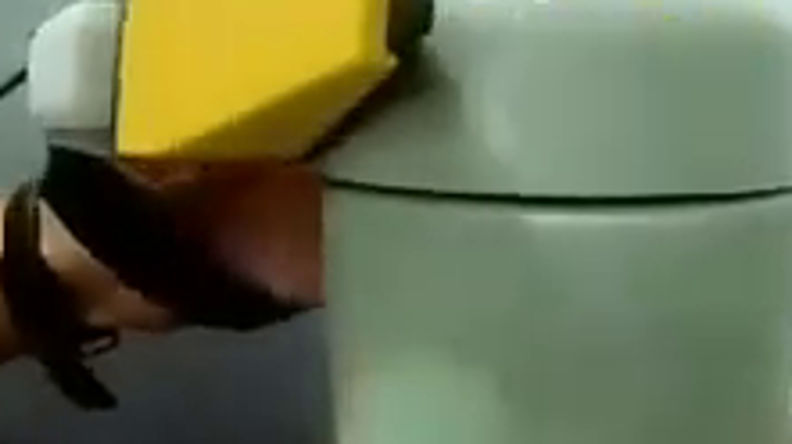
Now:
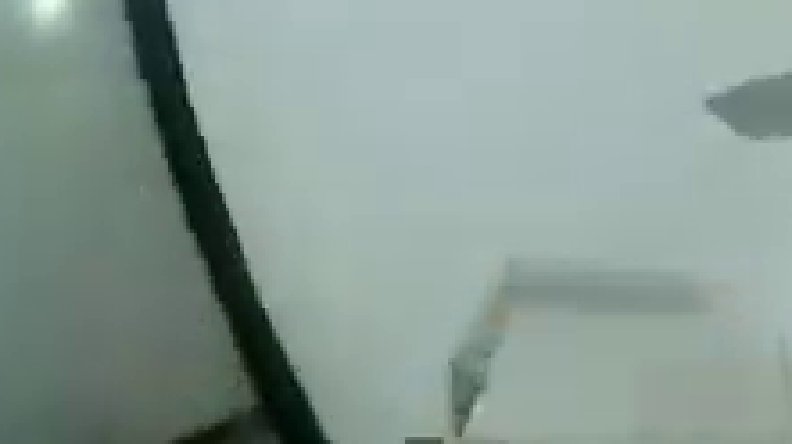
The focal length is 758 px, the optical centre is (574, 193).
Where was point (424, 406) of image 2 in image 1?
hidden
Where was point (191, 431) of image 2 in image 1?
hidden
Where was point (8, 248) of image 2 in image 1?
out of view
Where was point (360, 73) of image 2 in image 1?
out of view
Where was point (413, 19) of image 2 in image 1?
out of view
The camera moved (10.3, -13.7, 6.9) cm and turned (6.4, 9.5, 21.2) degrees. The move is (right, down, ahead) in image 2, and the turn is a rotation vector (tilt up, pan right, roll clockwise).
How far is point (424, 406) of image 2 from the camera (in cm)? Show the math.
Match in image 1: hidden, so can't triangulate
Depth by eye ~ 77.8 cm
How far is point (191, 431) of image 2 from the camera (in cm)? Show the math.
Match in image 1: hidden, so can't triangulate
Depth by eye ~ 85.4 cm
